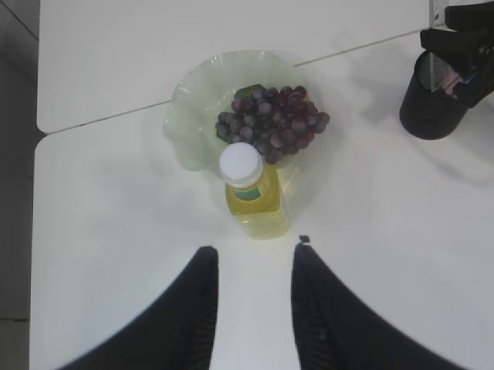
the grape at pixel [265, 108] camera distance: 0.514 m
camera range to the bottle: 0.372 m
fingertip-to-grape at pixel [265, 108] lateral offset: 0.018 m to the right
